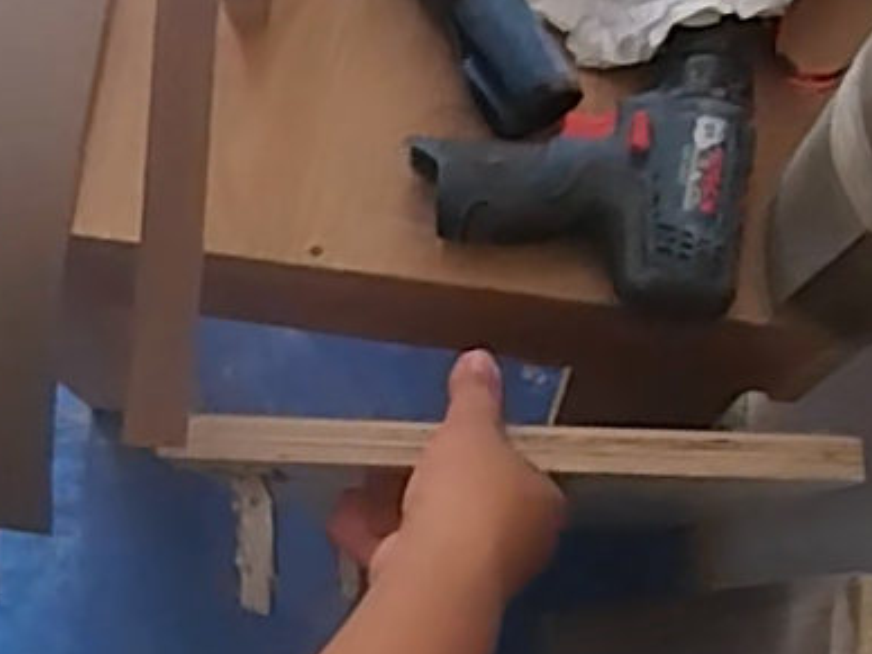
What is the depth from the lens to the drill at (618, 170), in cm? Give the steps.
Edges: (409, 162), (753, 162)
True size parallel to the image plane ≈ 17.1 cm
Size in pixels = 753 − 409 = 344 px
Focal length ≈ 1310 px
Distance = focal length × true size ÷ size in pixels = 1310 × 17.1 ÷ 344 = 65.1 cm
